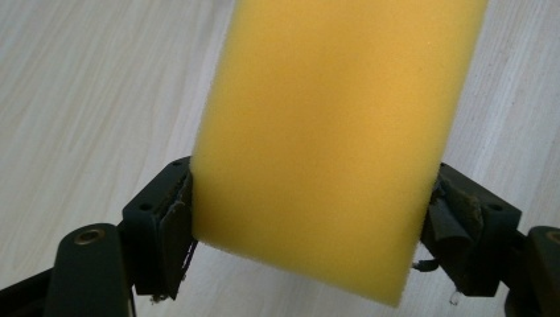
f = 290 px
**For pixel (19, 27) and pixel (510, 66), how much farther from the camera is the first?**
8.0 cm

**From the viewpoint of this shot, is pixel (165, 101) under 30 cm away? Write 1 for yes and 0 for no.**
1

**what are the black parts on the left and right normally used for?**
they're used for gripping and holding things.

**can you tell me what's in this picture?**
a yellow foam block is held between two black gripper fingers above a pale wood-grain surface.

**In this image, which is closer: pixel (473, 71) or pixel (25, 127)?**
pixel (473, 71)

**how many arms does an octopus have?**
eight

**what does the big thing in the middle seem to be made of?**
it looks like soft foam or sponge.

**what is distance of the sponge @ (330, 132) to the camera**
7.0 cm

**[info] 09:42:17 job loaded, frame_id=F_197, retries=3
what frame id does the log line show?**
F_197

